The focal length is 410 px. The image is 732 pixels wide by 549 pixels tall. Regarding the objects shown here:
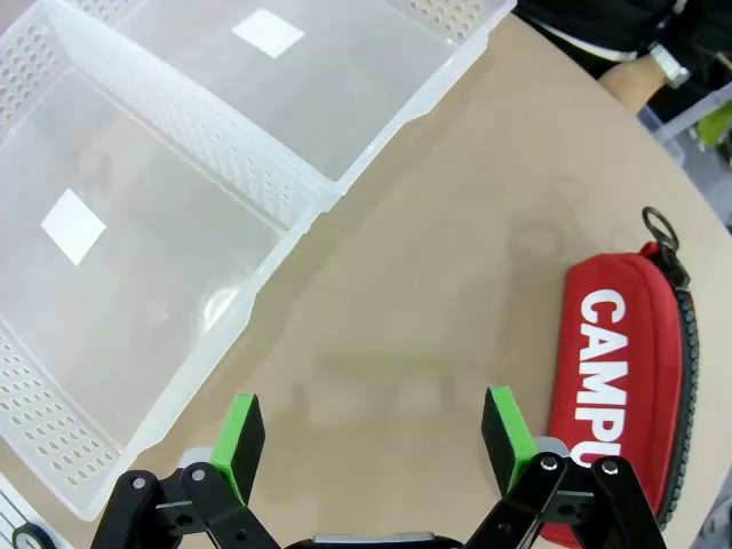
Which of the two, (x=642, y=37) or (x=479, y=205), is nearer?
(x=479, y=205)

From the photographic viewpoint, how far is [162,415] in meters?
0.17

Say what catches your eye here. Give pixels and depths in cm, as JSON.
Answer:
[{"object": "basket rims", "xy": [230, 332], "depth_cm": 18.0}, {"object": "pouch", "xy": [623, 366], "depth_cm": 23.2}]

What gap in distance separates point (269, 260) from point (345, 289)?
0.277 ft

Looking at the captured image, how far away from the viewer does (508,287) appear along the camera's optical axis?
281 millimetres

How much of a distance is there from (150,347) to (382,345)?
0.489ft

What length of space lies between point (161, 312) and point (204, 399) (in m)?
0.06

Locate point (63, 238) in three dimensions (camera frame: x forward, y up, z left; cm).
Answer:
(23.6, 3.2, 21.3)

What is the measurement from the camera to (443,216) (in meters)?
0.28

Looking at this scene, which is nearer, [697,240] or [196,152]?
[196,152]

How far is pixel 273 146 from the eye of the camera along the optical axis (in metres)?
0.20

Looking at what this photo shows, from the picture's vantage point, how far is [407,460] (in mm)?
254

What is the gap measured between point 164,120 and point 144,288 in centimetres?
11.2

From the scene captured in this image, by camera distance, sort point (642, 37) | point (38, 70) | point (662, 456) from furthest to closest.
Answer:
point (642, 37)
point (38, 70)
point (662, 456)

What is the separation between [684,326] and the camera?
20.2 centimetres

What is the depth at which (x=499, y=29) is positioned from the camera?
1.045 feet

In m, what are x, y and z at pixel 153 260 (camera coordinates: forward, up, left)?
(0.245, 0.015, 0.138)

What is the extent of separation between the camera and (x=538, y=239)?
0.29 metres
